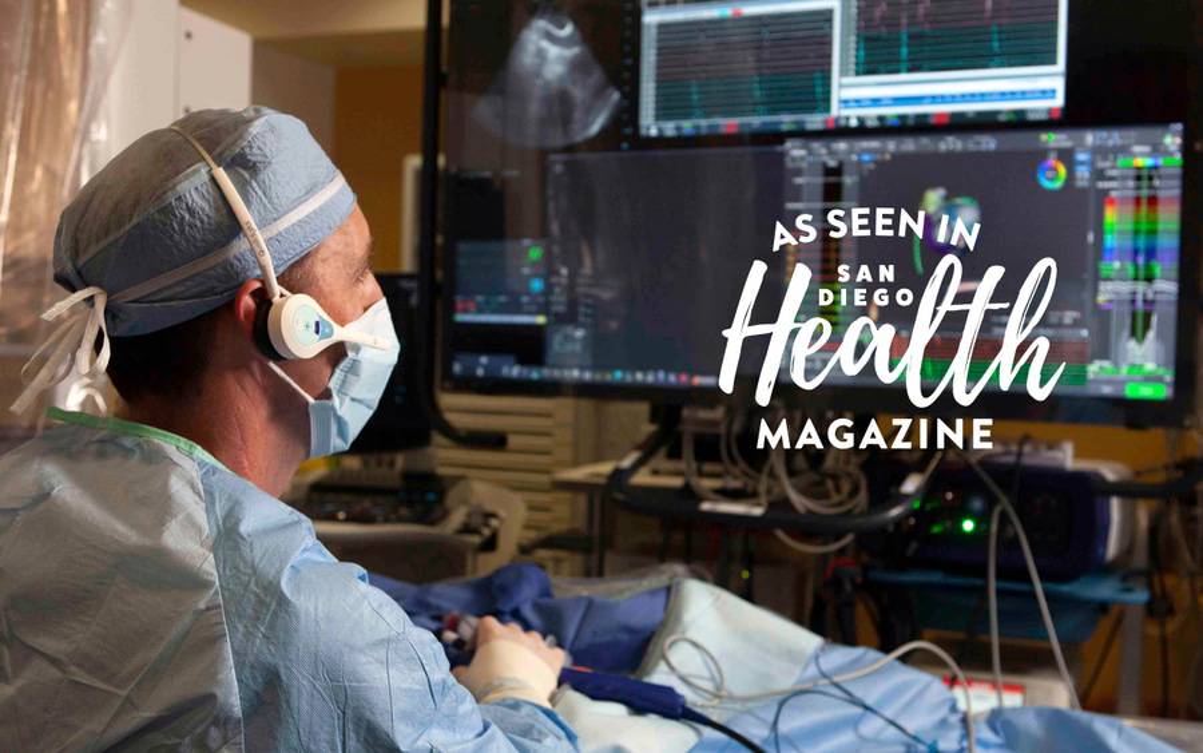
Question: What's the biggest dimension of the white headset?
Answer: Approximately 0.7 feet

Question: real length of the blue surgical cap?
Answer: Approximately 0.8 feet

